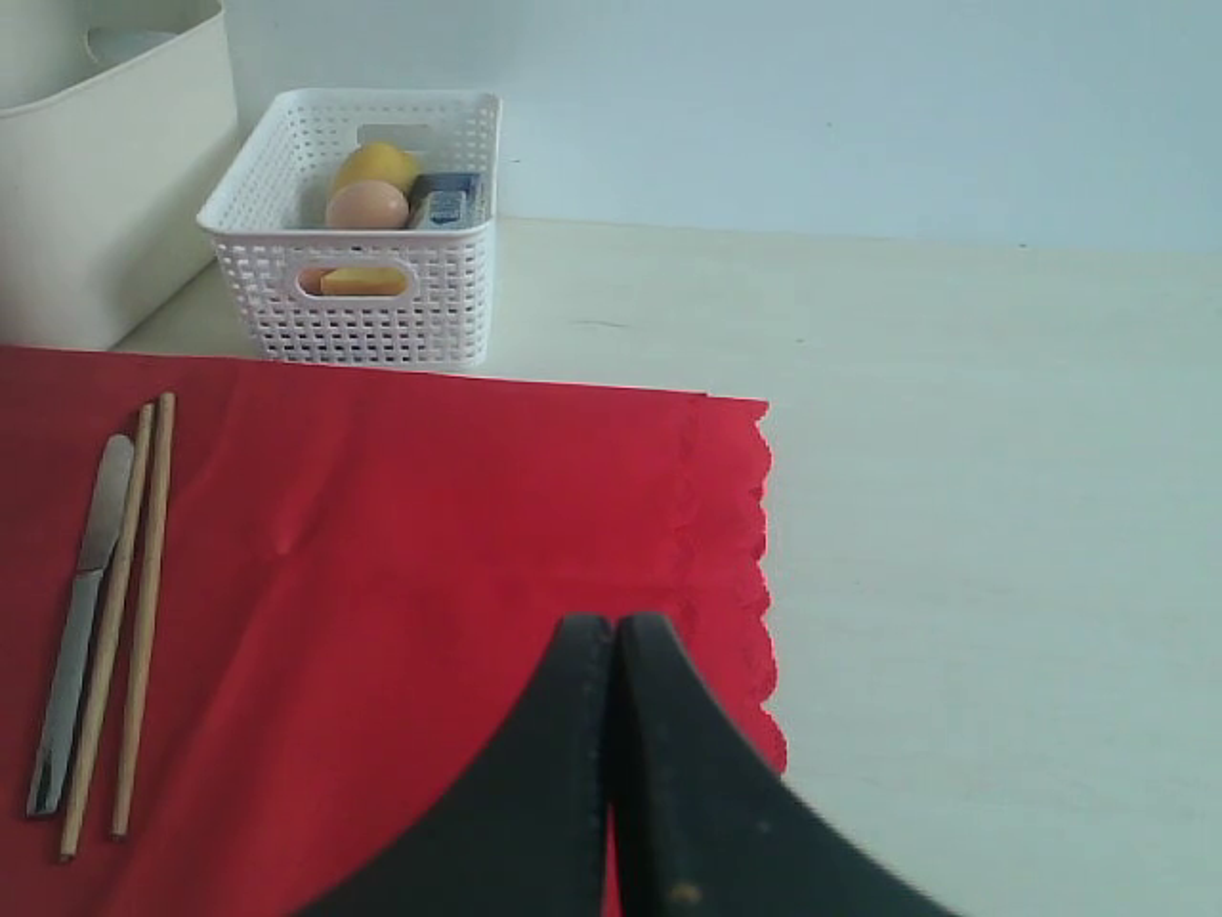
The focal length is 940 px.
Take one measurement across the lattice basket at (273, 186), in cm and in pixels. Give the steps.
Physical span ~ 14.7 cm
Edges: (199, 220), (493, 232)
Span in the image = sqrt((493 - 199)**2 + (232 - 220)**2) = 294 px
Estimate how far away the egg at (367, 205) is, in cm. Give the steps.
Physical span ~ 4.9 cm
Edges: (329, 205), (407, 205)
Span in the image = 407 - 329 = 78 px
Depth = focal length * physical span / span in the image = 940 * 4.9 / 78 = 59.1 cm
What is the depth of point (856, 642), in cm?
38.3
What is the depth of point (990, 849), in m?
0.316
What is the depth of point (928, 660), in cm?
37.7
